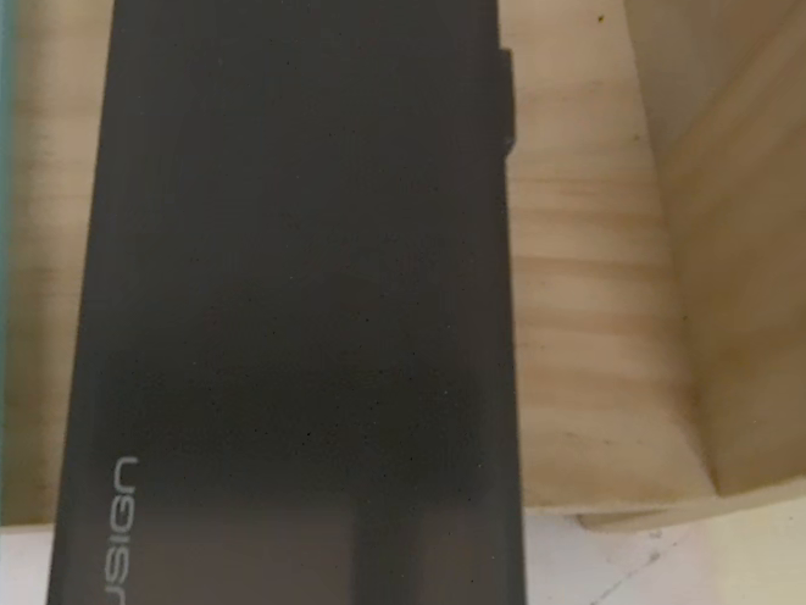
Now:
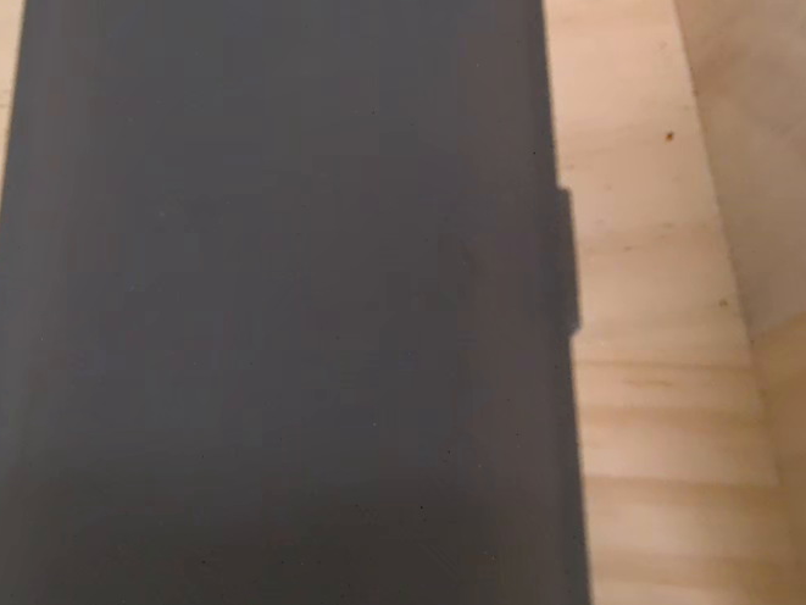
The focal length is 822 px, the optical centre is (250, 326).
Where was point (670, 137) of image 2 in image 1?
[600, 19]
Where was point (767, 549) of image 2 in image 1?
[662, 308]
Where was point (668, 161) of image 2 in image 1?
[599, 37]
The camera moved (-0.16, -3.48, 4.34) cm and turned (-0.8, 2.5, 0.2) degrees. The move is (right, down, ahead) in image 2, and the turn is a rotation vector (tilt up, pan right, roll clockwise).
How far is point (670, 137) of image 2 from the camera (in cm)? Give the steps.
In image 1: (600, 19)
Lens distortion: small, but non-square pixels can throw off triangulation
Depth by eye ≈ 13.3 cm
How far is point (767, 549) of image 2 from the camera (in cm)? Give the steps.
In image 1: (662, 308)
Lens distortion: small, but non-square pixels can throw off triangulation
Depth by eye ≈ 11.5 cm
